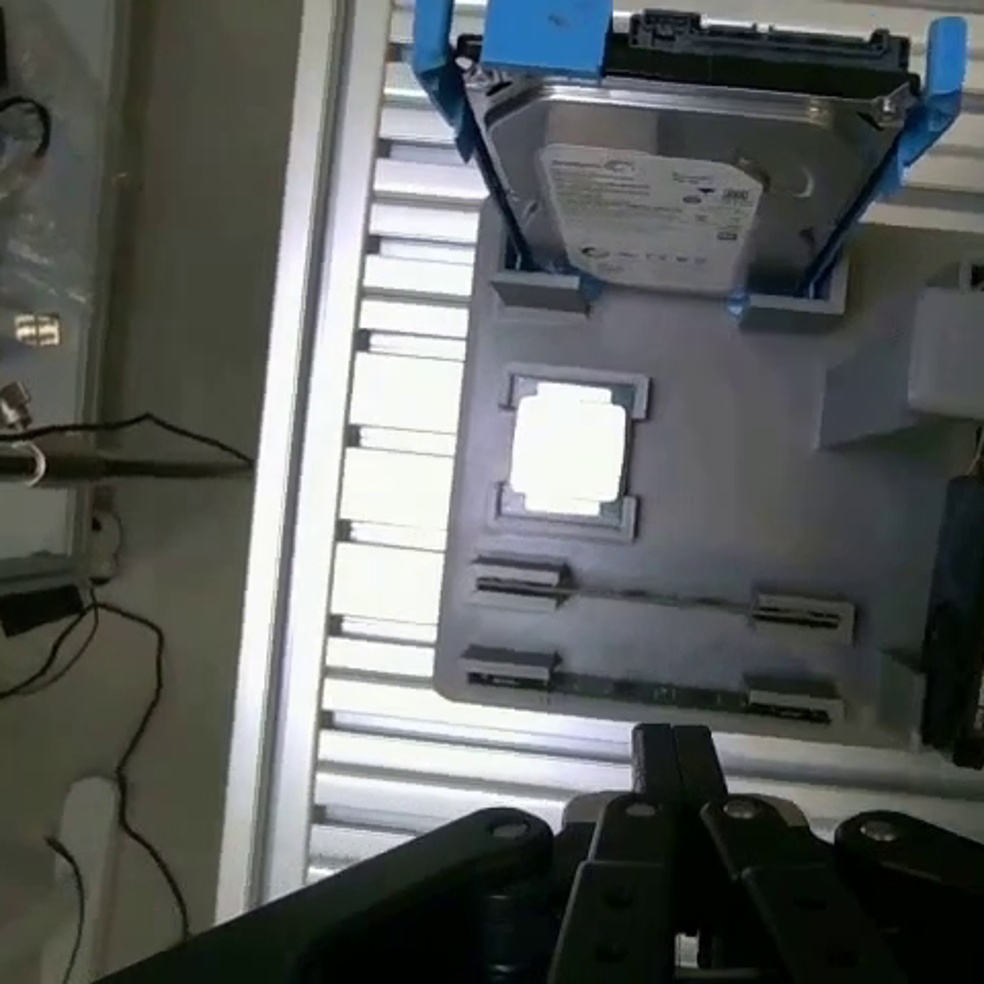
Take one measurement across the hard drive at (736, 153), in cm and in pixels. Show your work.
Physical size ≈ 11.1 cm
Endpoints: (460, 143), (913, 161)
Apparent size = √((913 - 460)² + (161 - 143)²) = 453 px
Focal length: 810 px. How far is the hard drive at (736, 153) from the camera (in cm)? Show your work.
Depth = focal length × physical size / apparent size = 810 × 11.1 / 453 = 19.8 cm
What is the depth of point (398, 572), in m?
0.333
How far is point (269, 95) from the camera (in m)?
1.164
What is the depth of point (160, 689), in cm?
119.9
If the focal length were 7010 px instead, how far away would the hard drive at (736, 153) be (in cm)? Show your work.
Depth = focal length × physical size / apparent size = 7010 × 11.1 / 453 = 171.8 cm
